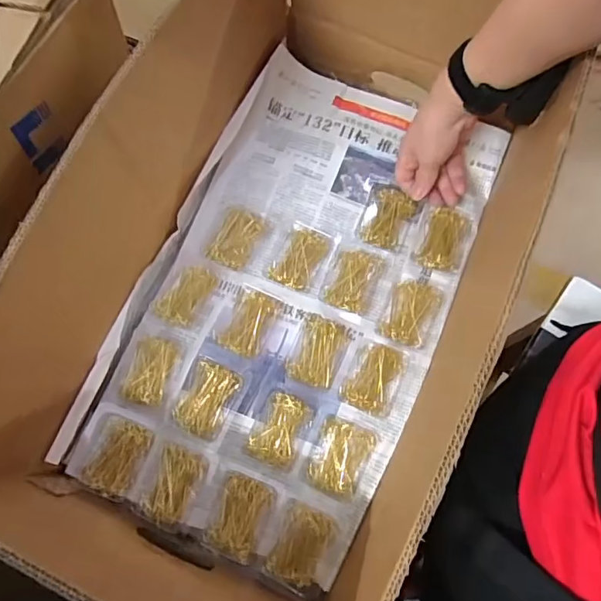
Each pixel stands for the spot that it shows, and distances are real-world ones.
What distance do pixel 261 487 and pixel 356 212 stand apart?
1.075ft

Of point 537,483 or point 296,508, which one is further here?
point 296,508

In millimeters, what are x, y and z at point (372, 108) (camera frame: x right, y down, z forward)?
(91, -239, 629)

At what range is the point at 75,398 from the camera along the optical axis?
490mm

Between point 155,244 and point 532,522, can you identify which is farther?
point 155,244

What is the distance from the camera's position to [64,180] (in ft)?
1.23

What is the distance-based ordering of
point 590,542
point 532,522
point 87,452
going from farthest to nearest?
point 87,452 > point 532,522 > point 590,542

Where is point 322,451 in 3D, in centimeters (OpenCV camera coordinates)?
(2.3, 16.0, 52.0)

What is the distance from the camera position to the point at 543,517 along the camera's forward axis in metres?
0.34

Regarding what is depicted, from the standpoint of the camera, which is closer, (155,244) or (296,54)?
(155,244)

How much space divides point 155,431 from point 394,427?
9.73 inches

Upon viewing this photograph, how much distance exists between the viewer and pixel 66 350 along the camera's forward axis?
0.45 meters

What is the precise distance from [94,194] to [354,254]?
0.932 ft

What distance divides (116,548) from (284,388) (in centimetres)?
21.8

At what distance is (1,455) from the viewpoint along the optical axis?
418 millimetres

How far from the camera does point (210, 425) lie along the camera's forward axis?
511 mm

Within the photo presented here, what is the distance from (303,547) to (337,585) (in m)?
0.05

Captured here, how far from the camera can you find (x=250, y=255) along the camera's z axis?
0.58m

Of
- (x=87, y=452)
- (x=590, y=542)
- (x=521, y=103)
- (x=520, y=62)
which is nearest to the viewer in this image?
(x=590, y=542)

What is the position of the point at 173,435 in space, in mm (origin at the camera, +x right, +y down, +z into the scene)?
(-130, 139, 510)

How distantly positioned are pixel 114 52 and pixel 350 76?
0.29 meters

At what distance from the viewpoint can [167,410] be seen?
0.52 metres

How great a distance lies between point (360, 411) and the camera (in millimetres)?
515
